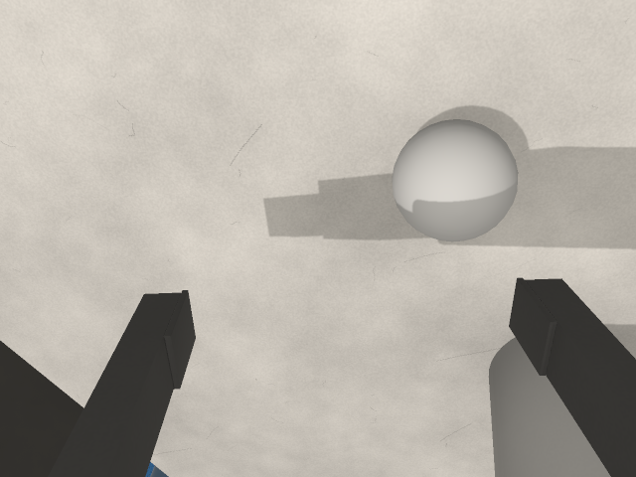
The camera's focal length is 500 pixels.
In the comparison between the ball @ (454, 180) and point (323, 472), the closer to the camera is the ball @ (454, 180).
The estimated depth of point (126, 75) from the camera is 15.2 cm.
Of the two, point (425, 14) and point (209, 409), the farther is point (209, 409).
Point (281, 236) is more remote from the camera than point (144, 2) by 4.0 cm.
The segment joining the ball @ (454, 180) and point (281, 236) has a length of 7.2 cm.
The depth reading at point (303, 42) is 14.2 cm.
